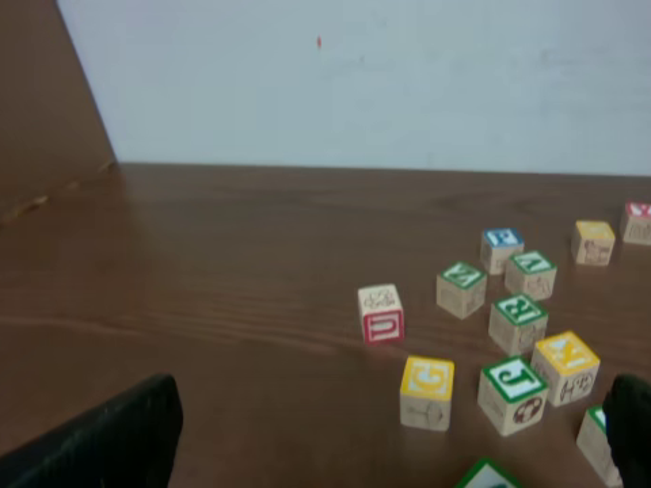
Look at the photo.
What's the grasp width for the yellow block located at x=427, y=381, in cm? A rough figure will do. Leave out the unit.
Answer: 3
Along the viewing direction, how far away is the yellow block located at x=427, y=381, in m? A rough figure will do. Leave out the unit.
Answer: 0.26
